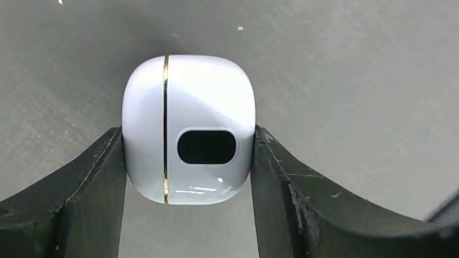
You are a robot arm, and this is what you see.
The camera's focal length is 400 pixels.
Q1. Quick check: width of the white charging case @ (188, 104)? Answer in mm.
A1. Maybe 43 mm.

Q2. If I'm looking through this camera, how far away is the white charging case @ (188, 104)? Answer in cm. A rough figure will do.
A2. 12 cm.

